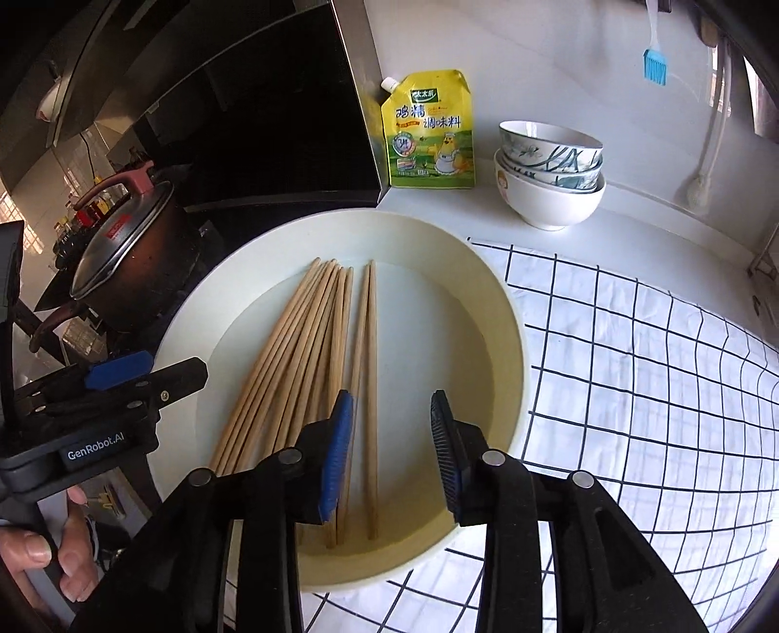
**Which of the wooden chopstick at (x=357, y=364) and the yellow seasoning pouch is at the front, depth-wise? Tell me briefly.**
The wooden chopstick, it seems.

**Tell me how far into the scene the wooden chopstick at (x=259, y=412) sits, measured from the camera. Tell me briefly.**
8.5 inches, roughly.

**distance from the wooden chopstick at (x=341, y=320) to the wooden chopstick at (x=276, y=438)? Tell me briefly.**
4.3 inches or so.

